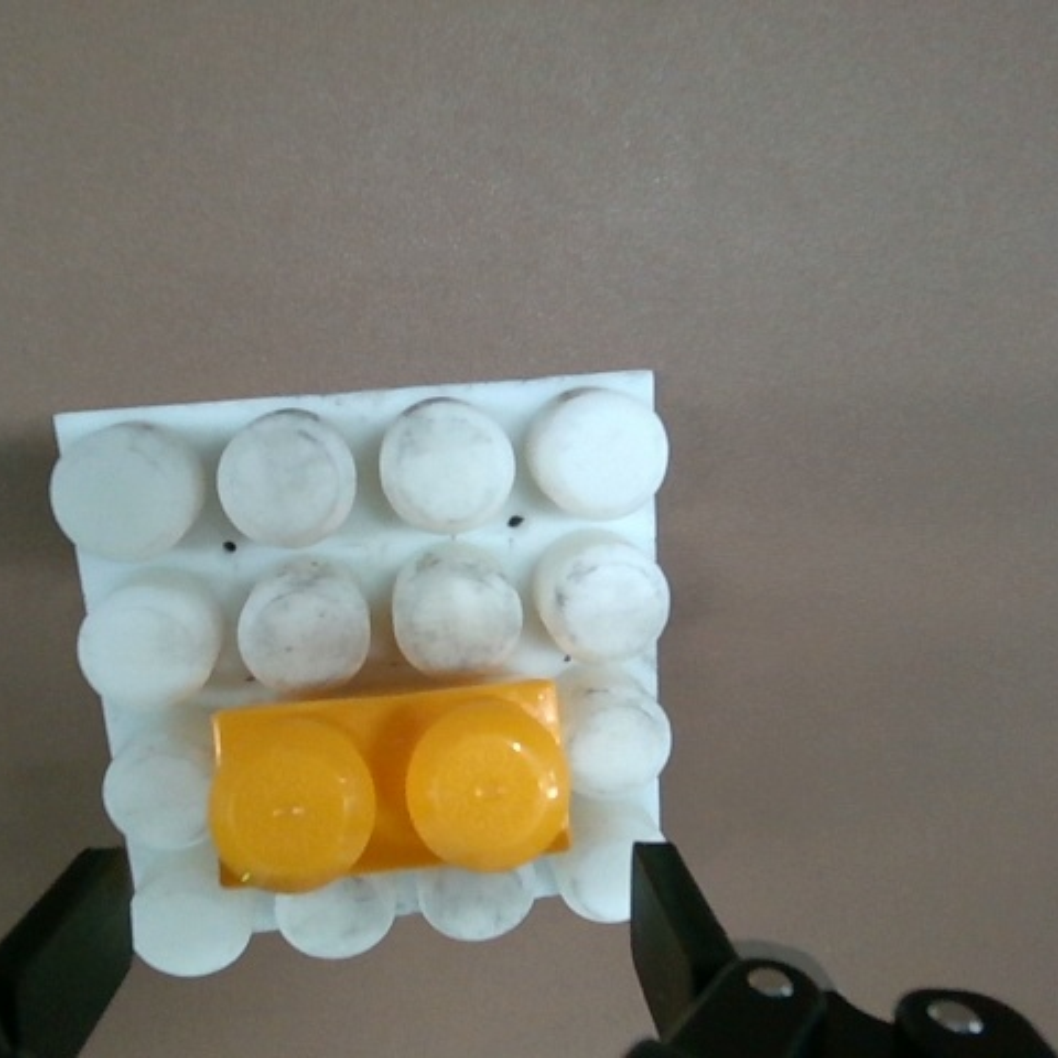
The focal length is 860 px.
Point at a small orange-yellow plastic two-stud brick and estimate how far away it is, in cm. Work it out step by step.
Position in the image: (336, 787)
Edges: (210, 806), (568, 769)
Size in the image = √((568 - 210)² + (806 - 769)²) = 360 px
True size ≈ 5.7 cm
Distance from the camera = focal length × true size / size in the image = 860 × 5.7 / 360 = 13.6 cm
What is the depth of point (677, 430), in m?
0.196
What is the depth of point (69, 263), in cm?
17.5
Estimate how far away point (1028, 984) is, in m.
0.240
